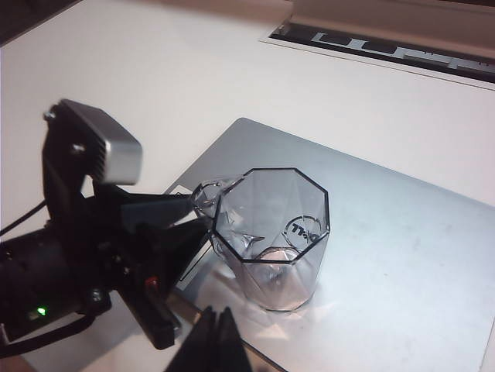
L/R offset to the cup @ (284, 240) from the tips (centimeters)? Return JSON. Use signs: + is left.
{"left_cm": -3.5}
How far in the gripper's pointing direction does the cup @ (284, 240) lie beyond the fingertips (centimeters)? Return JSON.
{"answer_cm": 18.9}
